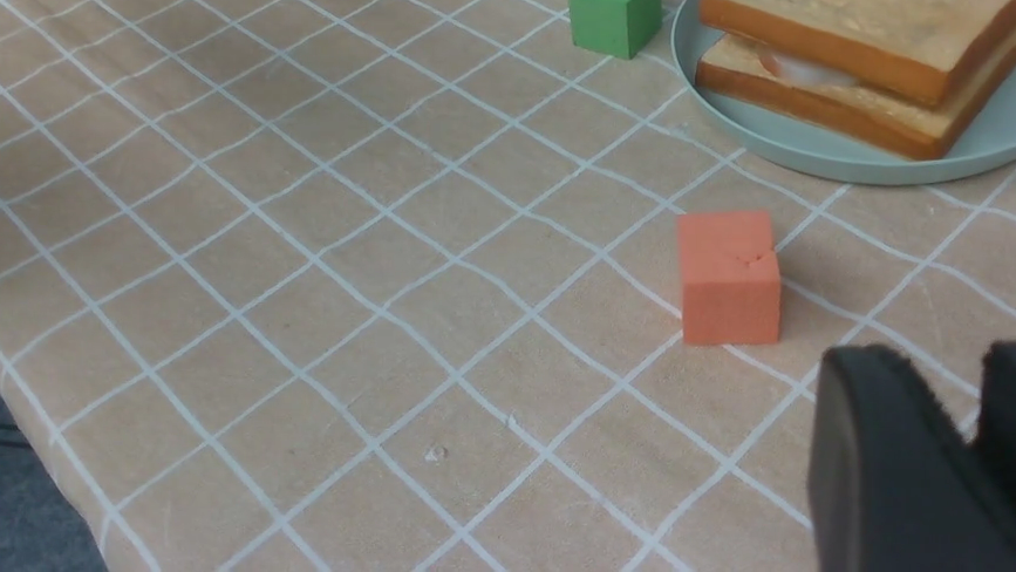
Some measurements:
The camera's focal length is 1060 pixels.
Input: Do you know how wide the orange-red cube is, in centimeters? No need to be exact.
Output: approximately 3 cm
